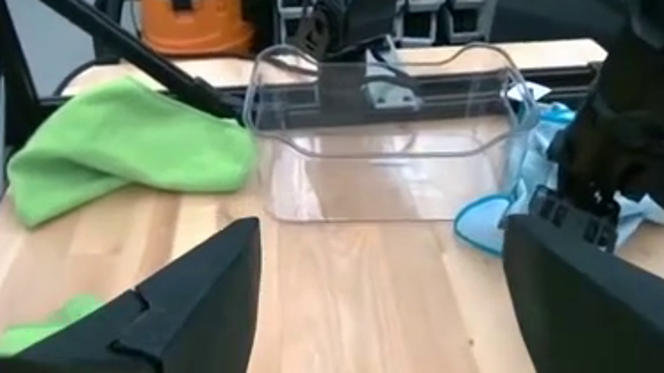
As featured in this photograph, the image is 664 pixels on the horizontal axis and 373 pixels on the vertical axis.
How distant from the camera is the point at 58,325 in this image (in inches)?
16.54

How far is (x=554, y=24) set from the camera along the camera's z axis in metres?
2.011

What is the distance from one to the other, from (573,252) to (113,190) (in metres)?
0.545

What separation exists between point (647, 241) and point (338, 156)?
29.4cm

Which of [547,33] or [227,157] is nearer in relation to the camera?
[227,157]

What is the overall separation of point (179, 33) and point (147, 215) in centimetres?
169.5

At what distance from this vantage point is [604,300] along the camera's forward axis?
7.5 centimetres

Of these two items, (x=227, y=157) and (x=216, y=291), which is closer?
(x=216, y=291)

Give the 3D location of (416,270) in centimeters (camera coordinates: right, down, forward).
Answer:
(7.1, 7.0, 49.7)

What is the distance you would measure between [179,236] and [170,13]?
1732mm

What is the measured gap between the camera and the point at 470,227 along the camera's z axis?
20.67 inches

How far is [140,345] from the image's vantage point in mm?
62

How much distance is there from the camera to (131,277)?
1.608ft

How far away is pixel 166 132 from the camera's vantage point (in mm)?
572

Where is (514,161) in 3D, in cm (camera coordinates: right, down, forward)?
(17.4, -2.4, 55.2)

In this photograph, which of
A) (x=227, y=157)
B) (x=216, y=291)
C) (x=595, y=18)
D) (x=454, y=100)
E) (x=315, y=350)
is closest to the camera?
(x=216, y=291)

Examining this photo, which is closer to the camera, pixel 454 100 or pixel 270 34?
pixel 454 100

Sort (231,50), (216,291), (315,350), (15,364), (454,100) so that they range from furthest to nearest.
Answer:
(231,50) > (454,100) > (315,350) > (216,291) > (15,364)

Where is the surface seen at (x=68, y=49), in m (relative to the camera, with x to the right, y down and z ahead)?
(-1.118, -0.584, 2.399)

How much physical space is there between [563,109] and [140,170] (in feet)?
1.390

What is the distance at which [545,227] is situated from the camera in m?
0.101

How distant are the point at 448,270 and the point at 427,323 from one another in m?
0.060

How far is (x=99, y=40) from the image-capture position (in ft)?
1.896
